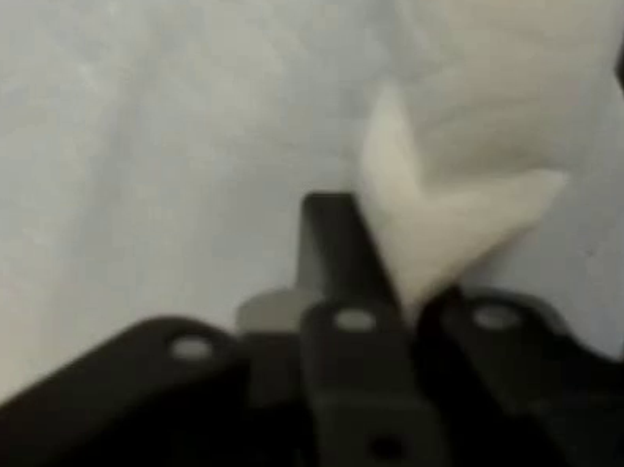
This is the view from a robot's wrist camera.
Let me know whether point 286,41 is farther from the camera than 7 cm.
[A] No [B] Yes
B
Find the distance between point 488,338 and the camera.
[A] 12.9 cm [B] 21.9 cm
A
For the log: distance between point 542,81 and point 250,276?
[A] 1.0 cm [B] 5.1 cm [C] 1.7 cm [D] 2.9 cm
B
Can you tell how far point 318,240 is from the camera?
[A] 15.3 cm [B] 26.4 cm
A
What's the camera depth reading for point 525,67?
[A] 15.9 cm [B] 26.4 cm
A
